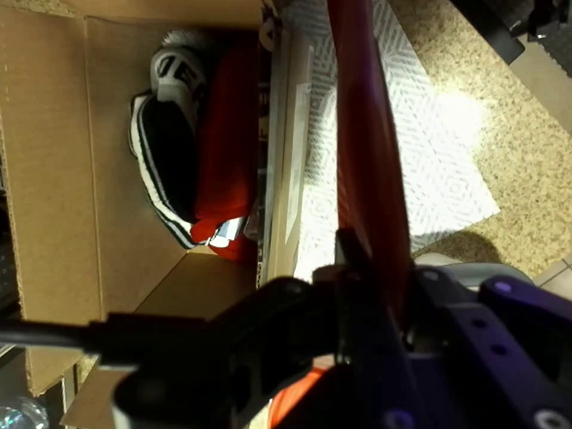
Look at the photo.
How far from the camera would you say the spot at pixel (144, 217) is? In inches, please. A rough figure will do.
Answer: About 19 in.
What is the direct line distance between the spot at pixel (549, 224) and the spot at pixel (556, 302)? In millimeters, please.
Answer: About 530 mm.
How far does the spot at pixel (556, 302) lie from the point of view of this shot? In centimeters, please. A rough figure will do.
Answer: About 11 cm.
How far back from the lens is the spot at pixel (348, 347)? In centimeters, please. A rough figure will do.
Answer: About 9 cm.
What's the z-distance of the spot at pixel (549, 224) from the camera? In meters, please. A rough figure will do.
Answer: About 0.57 m.
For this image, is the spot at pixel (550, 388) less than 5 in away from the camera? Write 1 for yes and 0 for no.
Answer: 1
